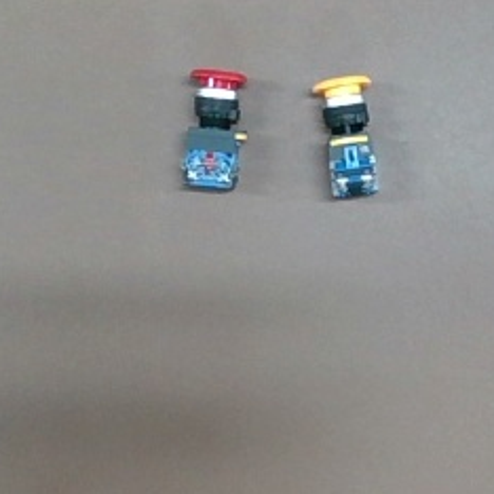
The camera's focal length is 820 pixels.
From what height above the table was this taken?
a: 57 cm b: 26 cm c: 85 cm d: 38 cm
a
